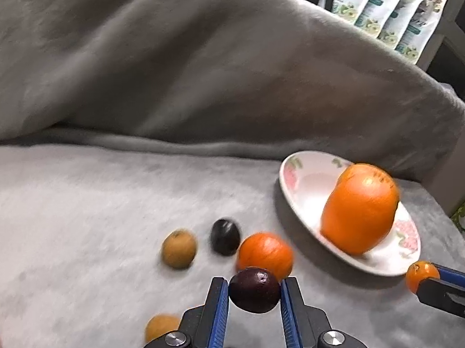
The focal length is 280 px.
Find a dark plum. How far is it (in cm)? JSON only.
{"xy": [254, 290], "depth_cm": 11.6}
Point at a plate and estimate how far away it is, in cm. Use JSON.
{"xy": [305, 185], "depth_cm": 30.0}
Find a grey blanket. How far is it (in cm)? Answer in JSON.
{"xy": [57, 230], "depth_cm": 16.9}
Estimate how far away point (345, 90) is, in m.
0.300
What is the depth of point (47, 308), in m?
0.130
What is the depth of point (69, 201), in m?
0.190
